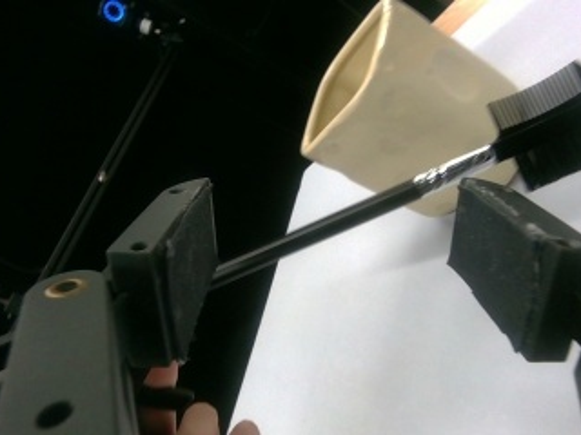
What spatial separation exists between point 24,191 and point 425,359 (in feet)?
2.773

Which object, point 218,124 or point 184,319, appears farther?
point 218,124

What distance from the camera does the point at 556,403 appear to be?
15.5 cm

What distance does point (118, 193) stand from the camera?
919 millimetres

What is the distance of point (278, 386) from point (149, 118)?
74.6 centimetres

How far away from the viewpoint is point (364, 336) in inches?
11.79

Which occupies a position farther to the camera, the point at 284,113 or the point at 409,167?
the point at 284,113

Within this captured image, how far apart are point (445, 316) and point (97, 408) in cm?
21.7

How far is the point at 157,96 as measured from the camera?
93.7cm

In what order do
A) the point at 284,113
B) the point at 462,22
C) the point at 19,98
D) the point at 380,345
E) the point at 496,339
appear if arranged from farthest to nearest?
1. the point at 284,113
2. the point at 19,98
3. the point at 462,22
4. the point at 380,345
5. the point at 496,339

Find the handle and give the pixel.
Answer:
(358, 207)

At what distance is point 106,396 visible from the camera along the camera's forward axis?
0.166ft

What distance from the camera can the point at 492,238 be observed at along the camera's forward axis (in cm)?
8.5

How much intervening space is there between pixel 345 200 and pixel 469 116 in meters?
0.239

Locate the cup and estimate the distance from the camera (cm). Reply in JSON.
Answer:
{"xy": [403, 100], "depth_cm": 18.8}

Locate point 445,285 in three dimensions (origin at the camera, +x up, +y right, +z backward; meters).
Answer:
(-0.042, 0.096, -0.239)

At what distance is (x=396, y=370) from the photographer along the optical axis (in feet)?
0.821

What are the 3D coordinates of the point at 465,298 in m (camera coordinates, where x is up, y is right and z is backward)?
(-0.046, 0.100, -0.221)

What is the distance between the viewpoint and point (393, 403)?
0.241 metres
